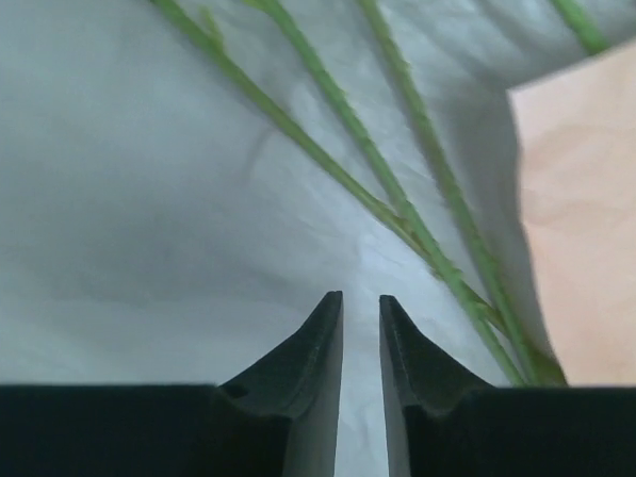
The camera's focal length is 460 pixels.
[request] Tell me which of pixel (x=46, y=396) and pixel (x=174, y=36) sits nearer to the lens. Reply in plain English.
[reply] Comparing pixel (x=46, y=396) with pixel (x=174, y=36), the nearer to the camera is pixel (x=46, y=396).
[request] I need the actual distance from pixel (x=550, y=442) to pixel (x=46, y=396), not the on-screen one. Reply in plain English.
[reply] Pixel (x=550, y=442) and pixel (x=46, y=396) are 36 mm apart.
[request] From this vantage point, how far off is pixel (x=550, y=442)? Reply in plain English.
[reply] The estimated depth of pixel (x=550, y=442) from the camera is 30 mm.
[request] Taking pixel (x=505, y=107) as the reference, how far behind it is pixel (x=361, y=325) in depth? Reply in plain English.
[reply] From the camera, pixel (x=361, y=325) is more distant than pixel (x=505, y=107) by 45 mm.
[request] Estimate the distance from the camera to pixel (x=121, y=67). Reply in plain English.
[reply] The depth at pixel (x=121, y=67) is 174 mm.
[request] Roughly how far is pixel (x=505, y=107) from pixel (x=361, y=325) in the actual scene? Reply in plain English.
[reply] From pixel (x=505, y=107) to pixel (x=361, y=325) it is 107 mm.
[request] what is distance of pixel (x=404, y=161) to the camera
Reply in plain English.
[reply] The image puts pixel (x=404, y=161) at a depth of 169 mm.
